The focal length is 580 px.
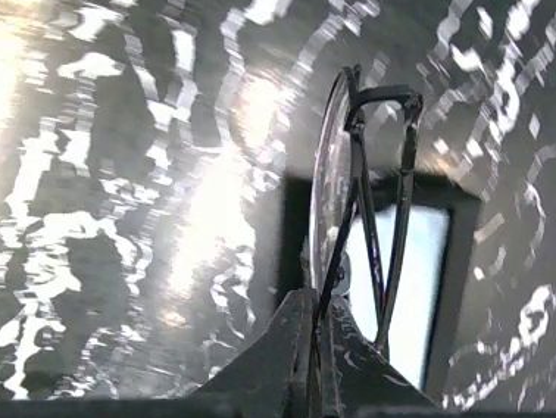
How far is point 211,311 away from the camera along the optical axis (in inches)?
12.64

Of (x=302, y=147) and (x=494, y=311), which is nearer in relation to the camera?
(x=302, y=147)

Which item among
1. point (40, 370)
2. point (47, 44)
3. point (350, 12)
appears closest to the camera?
point (47, 44)

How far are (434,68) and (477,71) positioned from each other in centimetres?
2.6

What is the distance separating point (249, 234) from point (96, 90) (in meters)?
0.104

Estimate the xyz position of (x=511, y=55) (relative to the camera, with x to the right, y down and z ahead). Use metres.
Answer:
(0.126, -0.084, 0.304)

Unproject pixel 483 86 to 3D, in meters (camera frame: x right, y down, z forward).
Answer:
(0.112, -0.067, 0.308)

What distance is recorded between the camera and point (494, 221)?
0.340m

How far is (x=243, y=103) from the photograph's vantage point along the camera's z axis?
11.20 inches

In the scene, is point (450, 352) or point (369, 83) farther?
point (450, 352)

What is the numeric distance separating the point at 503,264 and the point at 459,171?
2.95 inches

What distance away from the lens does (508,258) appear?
35.2cm

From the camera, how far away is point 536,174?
33.4 cm

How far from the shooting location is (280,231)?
0.313 meters

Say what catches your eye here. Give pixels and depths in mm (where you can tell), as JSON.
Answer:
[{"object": "open black case", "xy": [417, 275], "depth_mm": 333}, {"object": "sunglasses", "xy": [334, 183]}]

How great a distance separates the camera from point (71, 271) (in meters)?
0.296

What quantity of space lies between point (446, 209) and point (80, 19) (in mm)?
209

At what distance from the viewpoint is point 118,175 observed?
284 mm
